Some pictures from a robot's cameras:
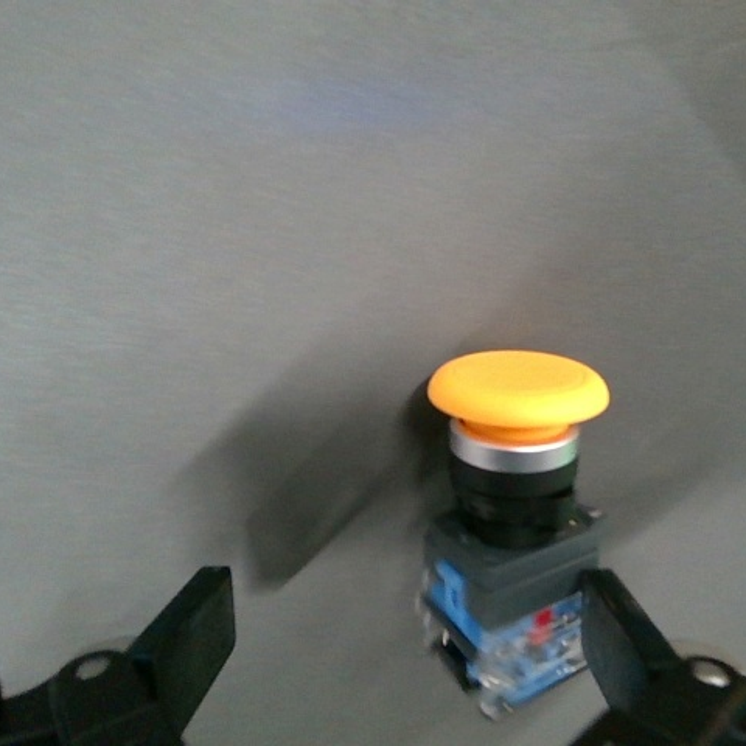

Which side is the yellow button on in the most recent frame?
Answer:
Right
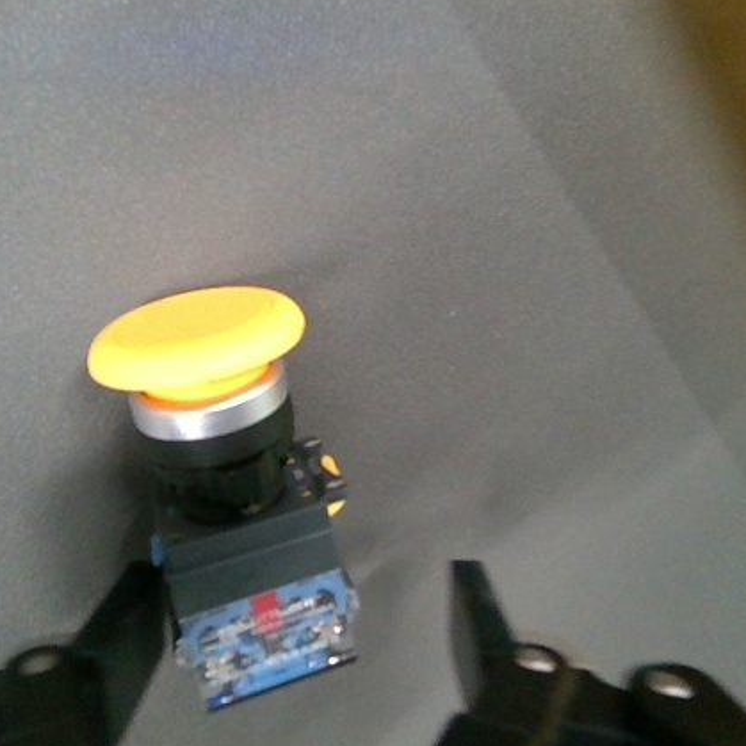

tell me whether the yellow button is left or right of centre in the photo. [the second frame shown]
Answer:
Left
